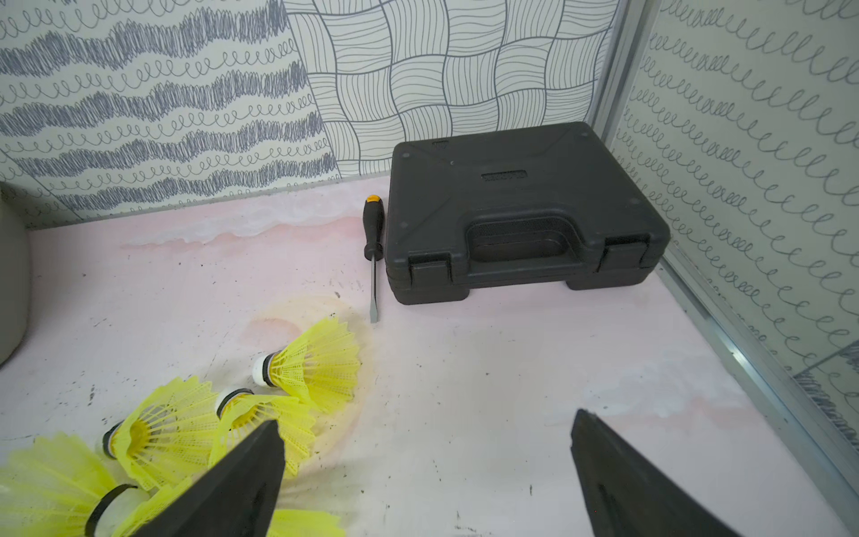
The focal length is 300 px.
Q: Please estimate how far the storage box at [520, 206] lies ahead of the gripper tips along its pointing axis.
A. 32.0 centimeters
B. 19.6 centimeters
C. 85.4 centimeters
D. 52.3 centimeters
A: B.
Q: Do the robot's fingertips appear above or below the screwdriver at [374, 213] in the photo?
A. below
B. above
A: A.
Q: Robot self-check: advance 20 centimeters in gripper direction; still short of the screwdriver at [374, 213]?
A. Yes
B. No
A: A.
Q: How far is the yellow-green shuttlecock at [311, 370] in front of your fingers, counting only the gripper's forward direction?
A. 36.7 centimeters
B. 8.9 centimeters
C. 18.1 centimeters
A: B.
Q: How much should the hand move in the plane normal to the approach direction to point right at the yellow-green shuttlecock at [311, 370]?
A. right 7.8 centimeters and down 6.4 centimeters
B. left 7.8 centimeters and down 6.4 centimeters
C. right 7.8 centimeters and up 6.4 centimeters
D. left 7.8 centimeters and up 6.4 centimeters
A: B.
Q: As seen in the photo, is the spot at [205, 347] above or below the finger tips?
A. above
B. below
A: A.
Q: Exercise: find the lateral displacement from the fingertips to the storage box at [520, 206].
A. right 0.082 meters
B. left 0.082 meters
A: A.
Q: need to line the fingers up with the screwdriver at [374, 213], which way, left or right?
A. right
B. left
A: B.
